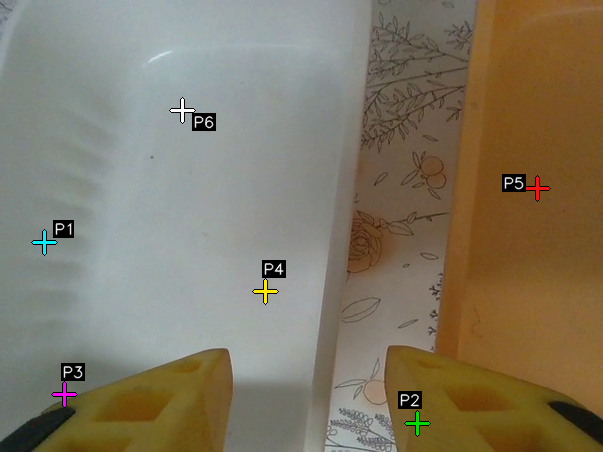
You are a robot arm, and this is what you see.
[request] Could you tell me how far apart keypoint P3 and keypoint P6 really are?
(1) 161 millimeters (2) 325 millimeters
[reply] 1
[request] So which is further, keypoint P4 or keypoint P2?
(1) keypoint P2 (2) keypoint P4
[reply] 2
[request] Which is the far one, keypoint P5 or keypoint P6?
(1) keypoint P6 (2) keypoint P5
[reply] 1
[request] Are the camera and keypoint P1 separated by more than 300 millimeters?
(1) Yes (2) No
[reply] 2
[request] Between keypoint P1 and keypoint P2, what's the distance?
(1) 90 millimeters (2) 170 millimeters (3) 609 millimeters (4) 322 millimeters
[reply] 2
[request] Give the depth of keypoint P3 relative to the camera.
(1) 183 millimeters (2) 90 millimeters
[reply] 1
